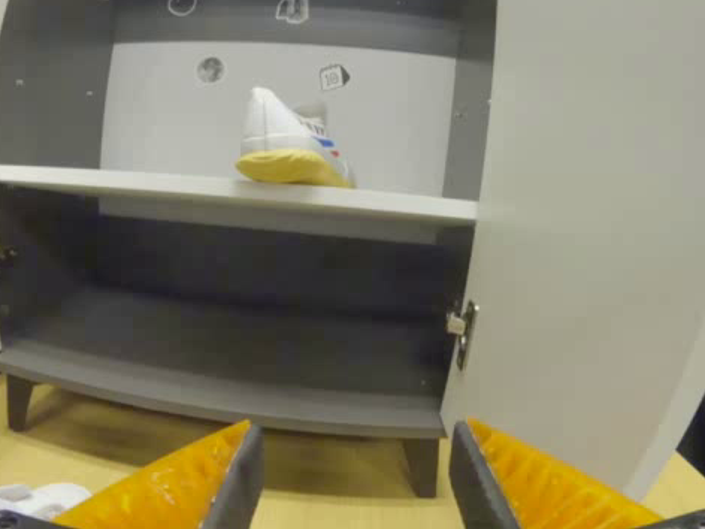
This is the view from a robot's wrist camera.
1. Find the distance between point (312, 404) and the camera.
Depth: 0.394 m.
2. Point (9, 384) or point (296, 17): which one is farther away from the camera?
Probably point (296, 17).
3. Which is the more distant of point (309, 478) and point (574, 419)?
That would be point (309, 478).
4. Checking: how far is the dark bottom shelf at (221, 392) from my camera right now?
The camera is 0.394 m from the dark bottom shelf at (221, 392).
